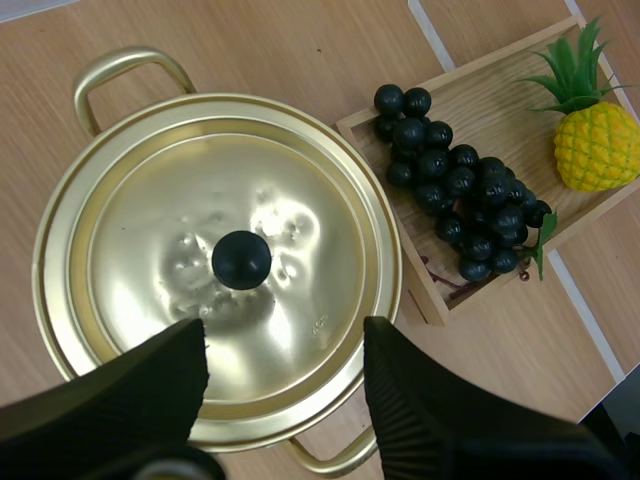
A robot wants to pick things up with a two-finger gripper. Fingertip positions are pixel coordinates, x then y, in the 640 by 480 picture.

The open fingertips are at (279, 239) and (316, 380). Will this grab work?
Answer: No

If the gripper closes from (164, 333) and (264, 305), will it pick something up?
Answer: No

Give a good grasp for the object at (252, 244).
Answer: [[200, 227], [277, 297]]

